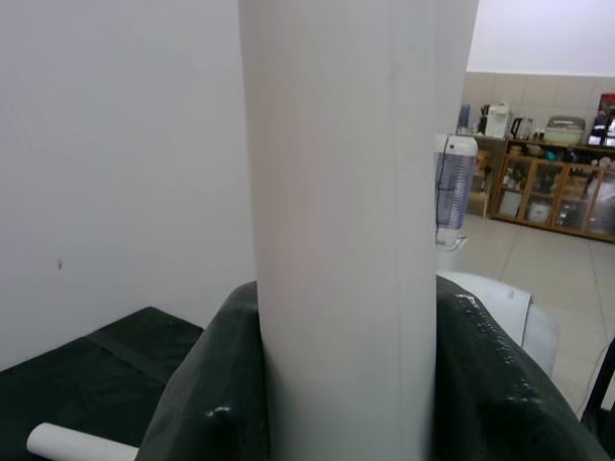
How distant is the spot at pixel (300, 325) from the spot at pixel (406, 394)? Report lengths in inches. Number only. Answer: 0.8
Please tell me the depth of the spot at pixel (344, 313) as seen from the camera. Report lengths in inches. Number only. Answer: 2.4
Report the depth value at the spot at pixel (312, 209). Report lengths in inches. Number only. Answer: 2.4
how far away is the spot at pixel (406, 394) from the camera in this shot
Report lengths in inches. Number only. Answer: 2.5
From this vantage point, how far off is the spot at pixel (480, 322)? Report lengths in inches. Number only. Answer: 2.6
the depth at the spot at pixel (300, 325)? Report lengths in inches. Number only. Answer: 2.5
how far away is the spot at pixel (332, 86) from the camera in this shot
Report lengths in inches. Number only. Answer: 2.3
